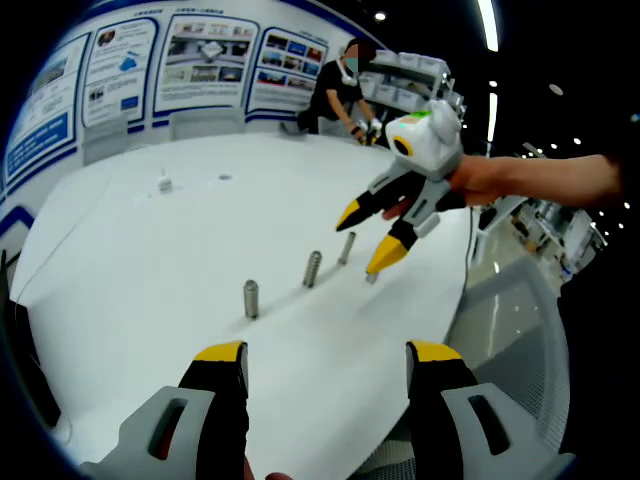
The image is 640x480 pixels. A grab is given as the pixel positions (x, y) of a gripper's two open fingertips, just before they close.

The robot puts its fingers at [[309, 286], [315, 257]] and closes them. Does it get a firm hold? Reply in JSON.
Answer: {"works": true}

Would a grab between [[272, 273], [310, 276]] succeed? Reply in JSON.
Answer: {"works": false, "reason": "finger_hits_object"}

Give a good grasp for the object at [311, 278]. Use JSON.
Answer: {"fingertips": [[289, 263], [334, 278]]}

